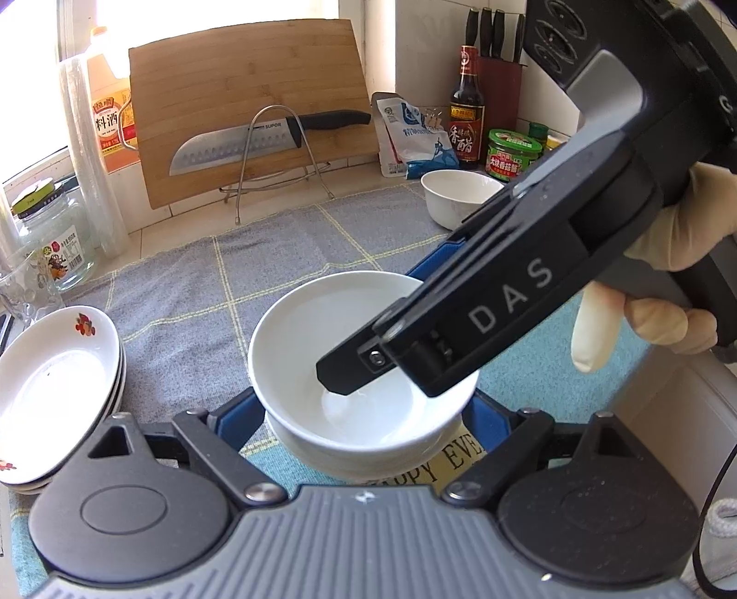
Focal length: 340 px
- depth reading for the surface at column 575, row 383: 0.24 metres
- distance camera to the surface at column 349, row 294: 0.20 metres
- real distance the surface at column 562, row 310 to the surface at column 349, row 294: 0.23 metres
